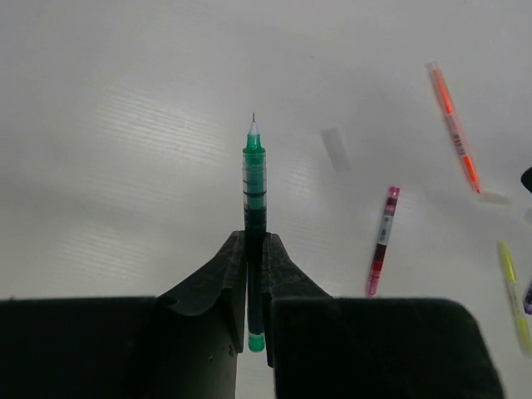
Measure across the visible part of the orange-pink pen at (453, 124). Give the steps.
Actual size ≈ 14.5 cm
Opposite edges: (431, 62), (477, 192)
Apparent size = √((477 − 431)² + (192 − 62)²) = 138 px
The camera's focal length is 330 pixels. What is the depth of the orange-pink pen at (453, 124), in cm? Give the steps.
Depth = focal length × actual size / apparent size = 330 × 14.5 / 138 = 34.7 cm
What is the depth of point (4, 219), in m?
0.26
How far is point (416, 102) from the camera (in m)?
0.32
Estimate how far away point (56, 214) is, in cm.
26.8
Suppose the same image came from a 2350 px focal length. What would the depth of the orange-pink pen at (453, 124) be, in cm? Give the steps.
Depth = focal length × actual size / apparent size = 2350 × 14.5 / 138 = 246.9 cm
